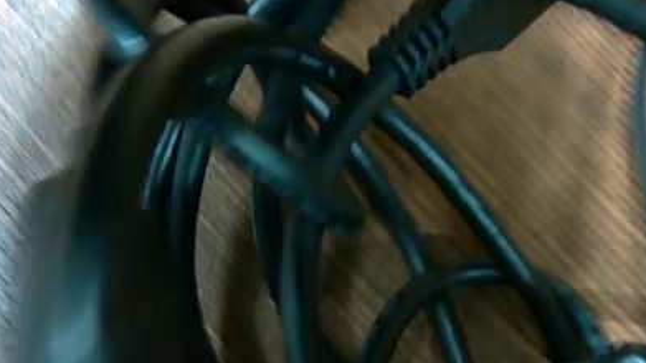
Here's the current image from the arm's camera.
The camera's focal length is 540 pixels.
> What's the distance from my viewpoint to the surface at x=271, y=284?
approximately 114 millimetres
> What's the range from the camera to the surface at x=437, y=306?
approximately 112 millimetres
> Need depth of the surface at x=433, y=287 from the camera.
approximately 112 millimetres
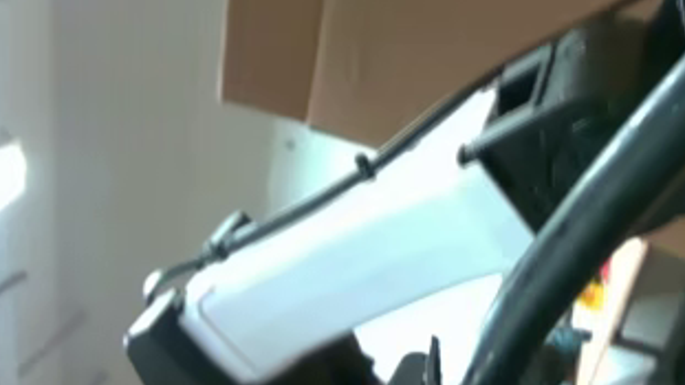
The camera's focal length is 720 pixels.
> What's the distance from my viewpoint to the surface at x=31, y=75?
approximately 2588 millimetres
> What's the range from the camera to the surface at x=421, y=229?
approximately 262 millimetres
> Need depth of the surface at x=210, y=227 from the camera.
approximately 2776 millimetres
